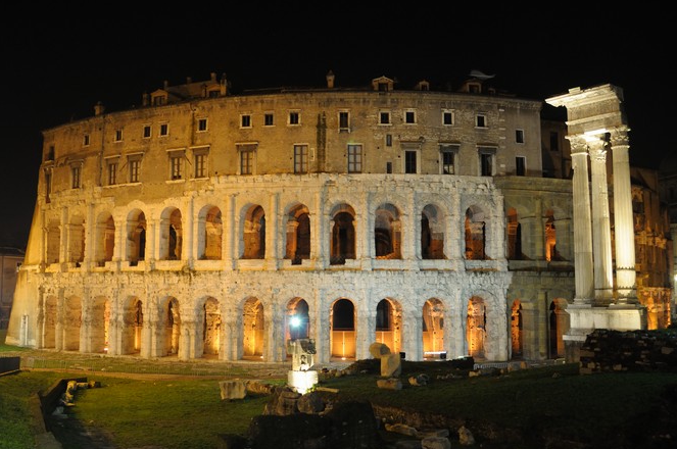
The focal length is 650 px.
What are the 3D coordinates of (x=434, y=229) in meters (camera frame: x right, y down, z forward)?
(6.01, 0.29, 40.95)

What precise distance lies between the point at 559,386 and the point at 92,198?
35892 mm

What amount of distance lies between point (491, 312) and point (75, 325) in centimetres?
2834

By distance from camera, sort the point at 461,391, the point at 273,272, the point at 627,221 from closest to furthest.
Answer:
the point at 461,391
the point at 627,221
the point at 273,272

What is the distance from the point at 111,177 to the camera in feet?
144

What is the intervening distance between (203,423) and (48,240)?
33495mm

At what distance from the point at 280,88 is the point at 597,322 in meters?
24.0

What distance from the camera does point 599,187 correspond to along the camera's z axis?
26093 millimetres

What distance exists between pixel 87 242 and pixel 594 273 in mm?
32992

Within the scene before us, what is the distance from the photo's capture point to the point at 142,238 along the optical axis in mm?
48251

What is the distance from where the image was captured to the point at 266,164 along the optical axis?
128ft

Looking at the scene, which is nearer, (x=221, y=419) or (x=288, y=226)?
(x=221, y=419)

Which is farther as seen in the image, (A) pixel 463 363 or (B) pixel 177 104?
(B) pixel 177 104

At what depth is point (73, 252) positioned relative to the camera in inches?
1812

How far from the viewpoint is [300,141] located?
127 ft

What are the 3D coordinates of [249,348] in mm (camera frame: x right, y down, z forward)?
(-5734, 7999, 41753)

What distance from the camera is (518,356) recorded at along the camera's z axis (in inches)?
1590

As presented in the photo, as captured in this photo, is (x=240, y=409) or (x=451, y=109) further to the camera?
(x=451, y=109)

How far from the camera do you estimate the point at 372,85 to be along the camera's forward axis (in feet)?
131

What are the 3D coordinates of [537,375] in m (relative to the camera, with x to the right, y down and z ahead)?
(6.56, 4.97, 21.53)

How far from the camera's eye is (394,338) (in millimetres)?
39774

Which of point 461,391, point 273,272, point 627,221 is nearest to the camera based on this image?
point 461,391

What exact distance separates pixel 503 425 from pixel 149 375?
925 inches
